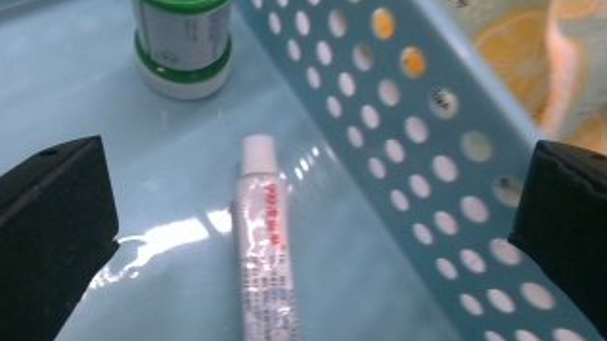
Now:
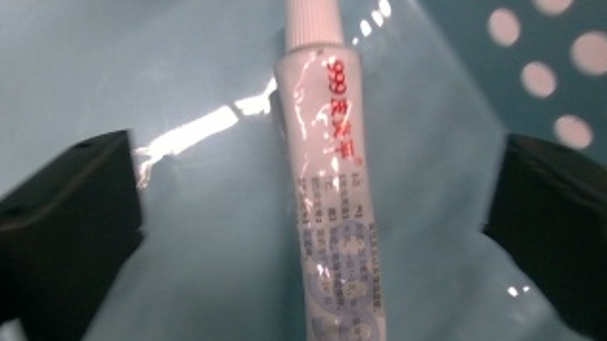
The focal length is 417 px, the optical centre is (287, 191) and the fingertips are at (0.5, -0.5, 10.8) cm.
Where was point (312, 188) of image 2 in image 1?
[251, 264]
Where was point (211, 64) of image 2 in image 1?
[190, 183]
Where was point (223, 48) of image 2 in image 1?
[198, 173]
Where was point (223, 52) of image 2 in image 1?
[198, 176]
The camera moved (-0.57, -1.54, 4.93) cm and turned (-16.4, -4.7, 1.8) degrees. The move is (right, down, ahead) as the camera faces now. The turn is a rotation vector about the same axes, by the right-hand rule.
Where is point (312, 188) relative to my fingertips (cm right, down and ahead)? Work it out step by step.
In image 1: (251, 264)
Lens distortion: small
With the camera's turn undone = (251, 264) rotated by (16.4, 4.7, -1.8) degrees = (286, 144)
Shift in y = 144 - 188 = -44 px
Pixels from centre = 144 - 191 = -47 px
Depth = (focal length · move down - pixels from centre · move ahead) / shift = (417 · (-1.54) - (-47) · 4.93) / (-44) = (-642.18 - (-231.71)) / (-44) = -410.47 / (-44) = 9.3 cm
Right of the camera = (x - centre x) · depth / focal length = (312 - 287) · 9.3 / 417 = 0.6 cm
Down from the camera = (y - centre y) · depth / focal length = (188 - 191) · 9.3 / 417 = -0.1 cm
Offset = (right, down, depth) - fingertips = (0.6, -0.1, 9.3) - (0.5, -0.5, 10.8) = (0.1, 0.4, -1.5) cm
If I closed now, would that point be between the fingertips? yes
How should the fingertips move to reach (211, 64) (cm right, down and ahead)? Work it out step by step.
In image 1: (190, 183)
Lens distortion: small
With the camera's turn undone = (190, 183) rotated by (16.4, 4.7, -1.8) degrees = (220, 63)
Shift in x = 220 - 211 = 9 px, too small to triangulate
Estimated depth ≈ 11.4 cm
Right of the camera = (x - centre x) · depth / focal length = (211 - 287) · 11.4 / 417 = -2.1 cm
Down from the camera = (y - centre y) · depth / focal length = (64 - 191) · 11.4 / 417 = -3.5 cm
Offset = (right, down, depth) - fingertips = (-2.1, -3.5, 11.4) - (0.5, -0.5, 10.8) = (-2.6, -3.0, 0.6) cm
If I closed now, would that point be between the fingertips? no
